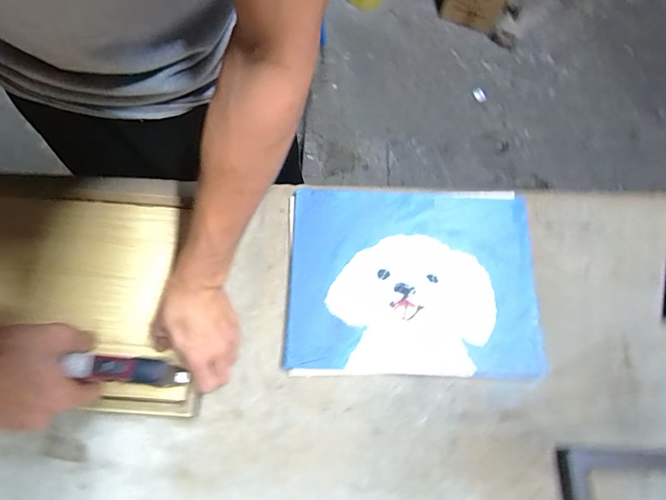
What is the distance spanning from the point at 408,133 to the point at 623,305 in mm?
1094

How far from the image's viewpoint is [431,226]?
49.7 cm

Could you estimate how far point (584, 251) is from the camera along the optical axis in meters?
0.501

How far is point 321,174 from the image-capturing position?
51.91 inches

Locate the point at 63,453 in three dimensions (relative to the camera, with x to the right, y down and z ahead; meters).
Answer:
(-0.298, 0.224, 0.408)

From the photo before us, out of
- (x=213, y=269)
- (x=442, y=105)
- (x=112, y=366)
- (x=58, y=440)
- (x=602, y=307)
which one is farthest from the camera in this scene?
(x=442, y=105)

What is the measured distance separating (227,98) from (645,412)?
55.9cm

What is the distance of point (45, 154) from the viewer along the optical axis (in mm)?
1304

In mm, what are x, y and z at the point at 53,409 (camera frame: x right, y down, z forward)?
(-229, 130, 301)

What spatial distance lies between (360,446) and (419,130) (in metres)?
1.261

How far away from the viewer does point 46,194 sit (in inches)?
18.84

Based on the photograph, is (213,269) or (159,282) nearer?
(213,269)

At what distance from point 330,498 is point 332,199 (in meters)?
0.347

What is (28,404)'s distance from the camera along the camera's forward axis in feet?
0.938

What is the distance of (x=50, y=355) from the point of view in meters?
0.293

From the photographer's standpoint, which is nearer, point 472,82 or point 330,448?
point 330,448

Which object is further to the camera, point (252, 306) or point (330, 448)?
point (252, 306)

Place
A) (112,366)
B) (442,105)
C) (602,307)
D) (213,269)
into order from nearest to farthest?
(112,366) < (213,269) < (602,307) < (442,105)

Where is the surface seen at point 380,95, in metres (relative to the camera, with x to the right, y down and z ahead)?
(0.187, -0.616, 1.513)

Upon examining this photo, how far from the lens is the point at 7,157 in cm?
123.8

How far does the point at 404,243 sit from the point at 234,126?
0.918ft

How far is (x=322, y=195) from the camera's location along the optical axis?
50.3cm

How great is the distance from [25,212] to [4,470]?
0.975 ft
